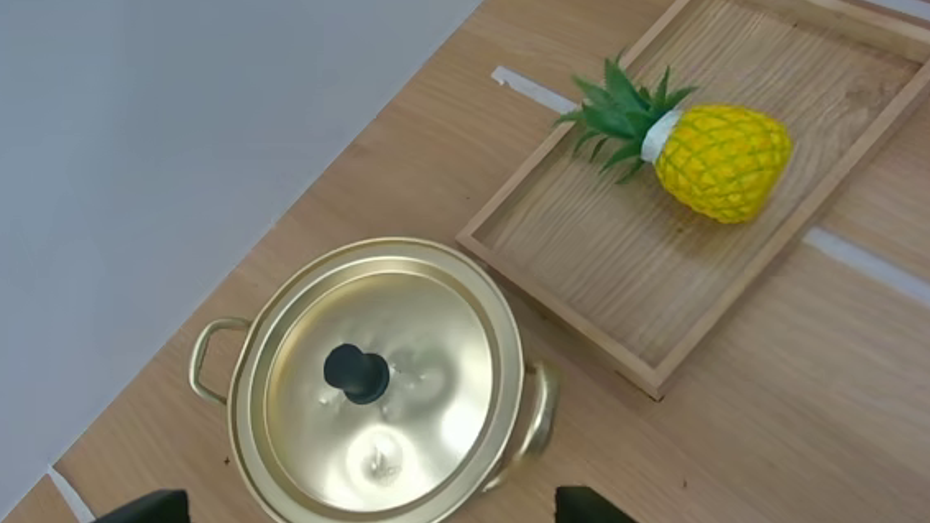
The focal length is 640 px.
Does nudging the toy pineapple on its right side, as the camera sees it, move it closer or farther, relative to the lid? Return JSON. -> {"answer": "closer"}
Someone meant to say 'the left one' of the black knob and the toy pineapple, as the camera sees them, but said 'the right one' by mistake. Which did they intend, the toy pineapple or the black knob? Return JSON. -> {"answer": "the black knob"}
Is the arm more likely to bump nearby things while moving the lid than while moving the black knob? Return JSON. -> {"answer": "yes"}
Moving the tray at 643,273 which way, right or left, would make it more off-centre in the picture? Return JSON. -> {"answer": "right"}
